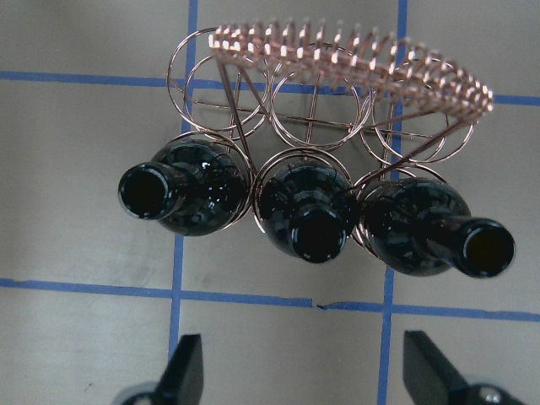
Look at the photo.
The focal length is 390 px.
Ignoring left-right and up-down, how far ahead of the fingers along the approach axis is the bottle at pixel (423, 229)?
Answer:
Approx. 3.4 inches.
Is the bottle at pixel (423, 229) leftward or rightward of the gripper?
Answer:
Right.
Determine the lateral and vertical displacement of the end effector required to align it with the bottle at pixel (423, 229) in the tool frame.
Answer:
Right: 3.2 inches and up: 1.3 inches.
